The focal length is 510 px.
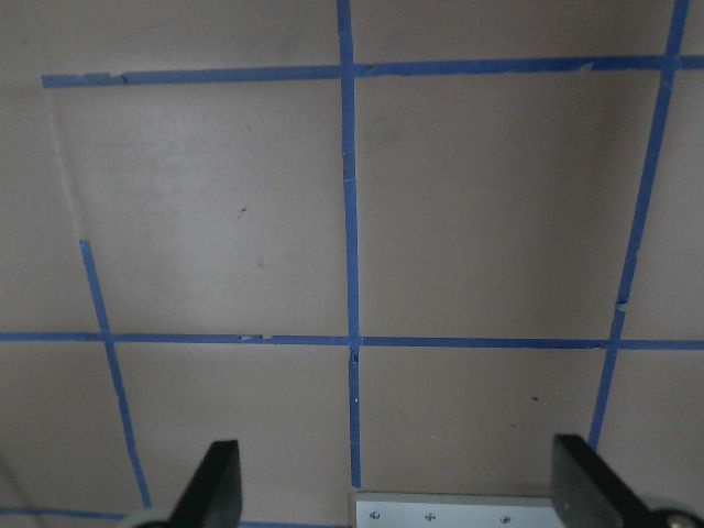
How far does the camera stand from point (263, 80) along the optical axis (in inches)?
15.80

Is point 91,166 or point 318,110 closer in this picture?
point 318,110

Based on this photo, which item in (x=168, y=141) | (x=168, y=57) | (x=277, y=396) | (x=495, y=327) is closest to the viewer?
(x=168, y=57)

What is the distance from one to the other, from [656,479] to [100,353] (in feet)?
1.918

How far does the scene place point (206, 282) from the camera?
477 millimetres

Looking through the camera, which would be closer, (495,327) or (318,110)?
(318,110)

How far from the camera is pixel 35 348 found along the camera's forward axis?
0.522 metres

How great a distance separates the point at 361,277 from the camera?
0.462m

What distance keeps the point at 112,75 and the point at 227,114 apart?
0.314 ft

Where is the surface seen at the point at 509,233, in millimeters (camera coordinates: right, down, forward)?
(132, -26, 435)

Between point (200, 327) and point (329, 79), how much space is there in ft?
0.858

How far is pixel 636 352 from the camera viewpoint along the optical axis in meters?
0.470

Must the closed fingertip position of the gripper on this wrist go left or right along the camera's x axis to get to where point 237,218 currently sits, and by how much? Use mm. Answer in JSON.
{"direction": "left", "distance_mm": 115}

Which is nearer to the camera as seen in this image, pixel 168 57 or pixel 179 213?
pixel 168 57

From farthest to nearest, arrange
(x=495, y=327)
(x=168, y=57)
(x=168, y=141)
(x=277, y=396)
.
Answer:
(x=277, y=396) → (x=495, y=327) → (x=168, y=141) → (x=168, y=57)

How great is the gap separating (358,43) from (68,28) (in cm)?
22.7

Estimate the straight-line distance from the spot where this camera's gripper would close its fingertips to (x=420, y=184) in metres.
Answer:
0.295

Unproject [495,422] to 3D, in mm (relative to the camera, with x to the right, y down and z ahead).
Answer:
(142, 160, 514)

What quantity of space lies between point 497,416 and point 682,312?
0.192 metres

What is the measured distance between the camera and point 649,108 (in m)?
0.387

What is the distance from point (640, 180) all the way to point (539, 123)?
96 mm

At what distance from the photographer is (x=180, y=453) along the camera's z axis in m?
0.563

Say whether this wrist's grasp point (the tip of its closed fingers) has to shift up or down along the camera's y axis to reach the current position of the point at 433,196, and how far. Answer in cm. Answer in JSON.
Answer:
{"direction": "up", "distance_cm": 11.4}

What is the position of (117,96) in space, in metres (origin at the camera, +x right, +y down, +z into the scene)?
(-0.193, -0.136, 0.415)

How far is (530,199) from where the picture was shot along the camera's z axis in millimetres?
422

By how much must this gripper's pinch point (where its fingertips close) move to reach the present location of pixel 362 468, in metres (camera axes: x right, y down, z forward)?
(-0.003, 0.162, 0.391)

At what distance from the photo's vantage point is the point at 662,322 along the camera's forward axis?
45.7 centimetres
